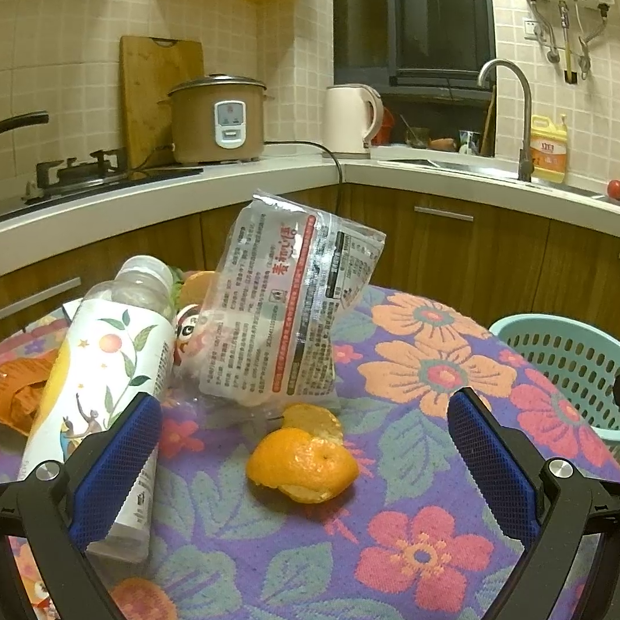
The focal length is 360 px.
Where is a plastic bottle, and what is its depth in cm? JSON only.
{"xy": [97, 392], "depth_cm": 13.5}
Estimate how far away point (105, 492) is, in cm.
6.9
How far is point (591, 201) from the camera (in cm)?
58.3
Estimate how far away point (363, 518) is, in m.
0.16
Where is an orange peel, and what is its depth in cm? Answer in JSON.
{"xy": [301, 462], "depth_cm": 16.2}
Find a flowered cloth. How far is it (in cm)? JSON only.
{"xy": [410, 549], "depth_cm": 13.8}
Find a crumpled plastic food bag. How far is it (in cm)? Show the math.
Position in the image: (287, 311)
Endpoints: (246, 406), (316, 209)
Size in pixels = √((316 − 246)² + (406 − 209)²) = 209 px
True size ≈ 11.8 cm
Depth = focal length × true size ÷ size in pixels = 360 × 11.8 ÷ 209 = 20.3 cm
